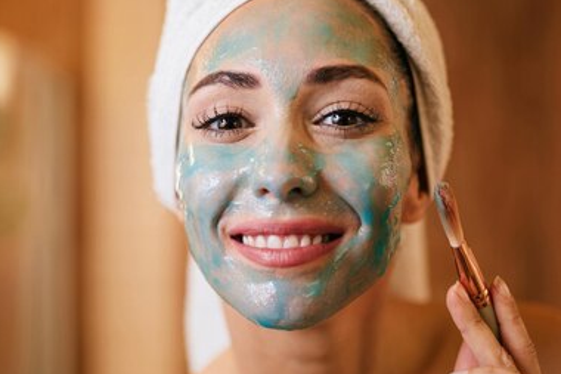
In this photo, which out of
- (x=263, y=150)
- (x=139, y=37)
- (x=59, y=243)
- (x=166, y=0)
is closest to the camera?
(x=263, y=150)

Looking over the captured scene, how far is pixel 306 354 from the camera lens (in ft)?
1.70

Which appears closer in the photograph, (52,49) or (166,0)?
(166,0)

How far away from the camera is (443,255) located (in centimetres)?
49

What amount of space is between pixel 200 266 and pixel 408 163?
15 centimetres

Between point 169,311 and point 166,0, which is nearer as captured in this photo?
point 166,0

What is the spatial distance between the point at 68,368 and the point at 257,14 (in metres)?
1.97

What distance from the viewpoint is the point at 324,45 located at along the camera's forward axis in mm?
429

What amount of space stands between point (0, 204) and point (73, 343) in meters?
0.64

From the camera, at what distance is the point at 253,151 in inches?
16.4

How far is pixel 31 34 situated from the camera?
2428mm

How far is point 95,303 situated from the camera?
2.30 meters

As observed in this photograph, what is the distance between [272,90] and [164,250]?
5.03 feet

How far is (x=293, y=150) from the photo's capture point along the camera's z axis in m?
0.41

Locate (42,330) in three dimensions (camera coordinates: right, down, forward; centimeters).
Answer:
(-72, 43, 209)

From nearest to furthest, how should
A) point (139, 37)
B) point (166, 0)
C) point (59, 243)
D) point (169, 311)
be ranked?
point (166, 0)
point (139, 37)
point (169, 311)
point (59, 243)

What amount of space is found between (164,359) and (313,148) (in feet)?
3.89

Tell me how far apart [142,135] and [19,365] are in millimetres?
1394

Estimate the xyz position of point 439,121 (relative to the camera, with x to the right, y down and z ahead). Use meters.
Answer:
(0.11, -0.04, 0.50)

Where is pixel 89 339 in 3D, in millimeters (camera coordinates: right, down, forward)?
(-619, 493, 2257)

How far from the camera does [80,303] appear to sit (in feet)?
7.51

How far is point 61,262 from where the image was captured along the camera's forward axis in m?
2.23

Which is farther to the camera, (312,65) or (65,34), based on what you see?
(65,34)
